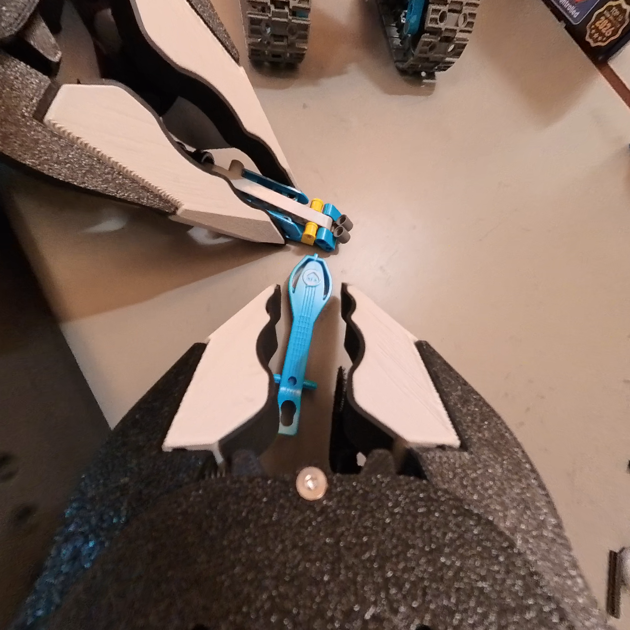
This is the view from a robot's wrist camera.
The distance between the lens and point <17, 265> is 12.6 cm.
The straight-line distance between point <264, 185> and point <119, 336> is 11.1 cm.
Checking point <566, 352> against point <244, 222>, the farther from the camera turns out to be point <566, 352>.
